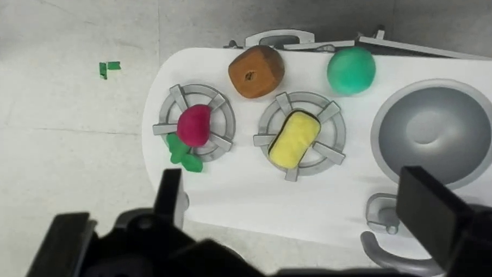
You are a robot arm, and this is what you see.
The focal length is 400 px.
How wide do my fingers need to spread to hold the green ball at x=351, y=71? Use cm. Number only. 6.5
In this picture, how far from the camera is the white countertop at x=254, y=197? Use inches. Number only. 26.5
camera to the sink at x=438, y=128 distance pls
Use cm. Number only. 57.5
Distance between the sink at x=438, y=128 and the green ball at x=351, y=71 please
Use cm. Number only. 15.7
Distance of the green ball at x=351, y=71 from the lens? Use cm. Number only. 54.9
